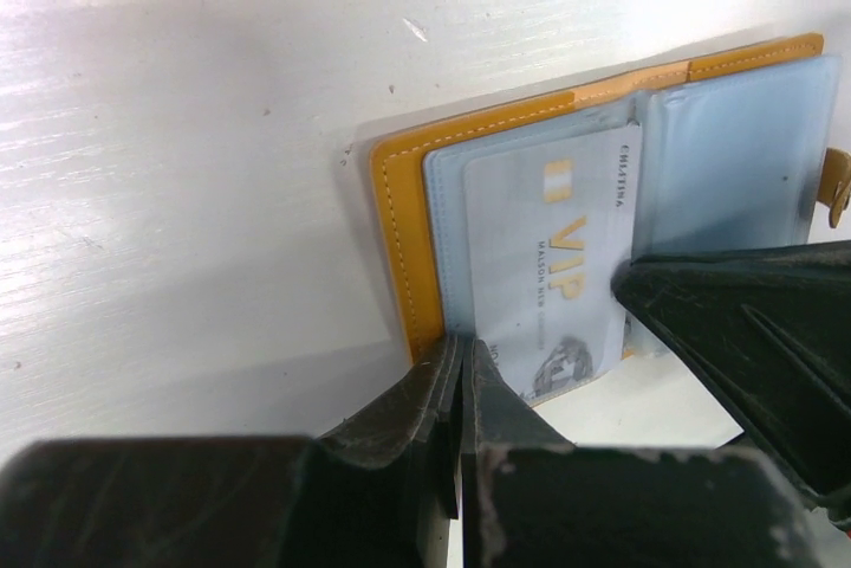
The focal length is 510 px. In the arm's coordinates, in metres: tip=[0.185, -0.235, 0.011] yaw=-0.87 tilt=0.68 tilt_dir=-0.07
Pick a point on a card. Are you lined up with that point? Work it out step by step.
Card: at (551, 260)
Going straight down, the gripper lands at: (453, 336)
Offset right in the image ~ 0.028 m
Offset up in the image ~ 0.022 m
Image right, in the arm's axes = (cos(yaw), sin(yaw)) = (cos(-0.87), sin(-0.87)) = (0.645, -0.764)
Image up, in the arm's axes = (-sin(yaw), cos(yaw)) = (0.764, 0.645)
Move = offset right * image right + offset up * image up = 0.028 * (0.645, -0.764) + 0.022 * (0.764, 0.645) = (0.035, -0.007) m
Goal = tip + move = (0.185, -0.235) + (0.035, -0.007) = (0.220, -0.242) m
Length of the move = sqrt(0.035**2 + (-0.007)**2) = 0.036 m
Lined up (within 0.02 m)? 0.036 >= 0.02, so no
